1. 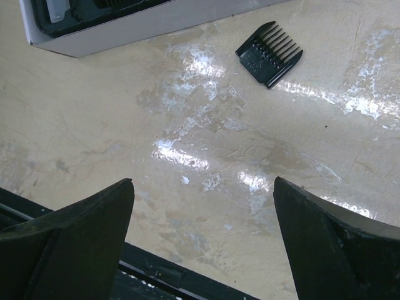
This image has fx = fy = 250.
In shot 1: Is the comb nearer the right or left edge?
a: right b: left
a: right

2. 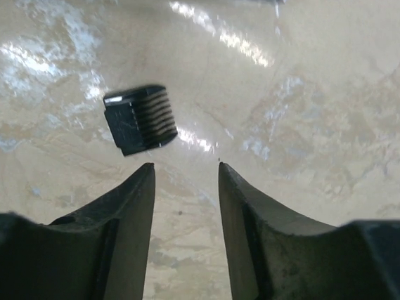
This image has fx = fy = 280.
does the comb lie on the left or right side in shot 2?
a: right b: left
b: left

